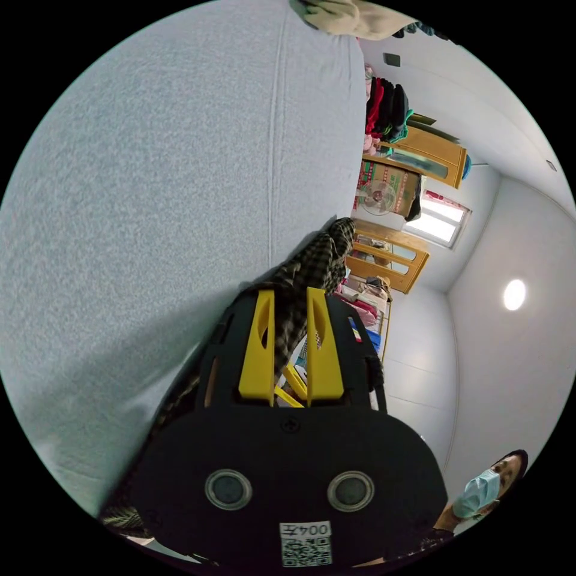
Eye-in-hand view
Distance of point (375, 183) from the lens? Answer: Approximately 204 centimetres
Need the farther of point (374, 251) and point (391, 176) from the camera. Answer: Point (374, 251)
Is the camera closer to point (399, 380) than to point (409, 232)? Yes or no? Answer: Yes
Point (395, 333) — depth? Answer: Approximately 281 centimetres
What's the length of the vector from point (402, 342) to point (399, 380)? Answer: Approximately 72 centimetres
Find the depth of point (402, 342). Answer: Approximately 268 centimetres
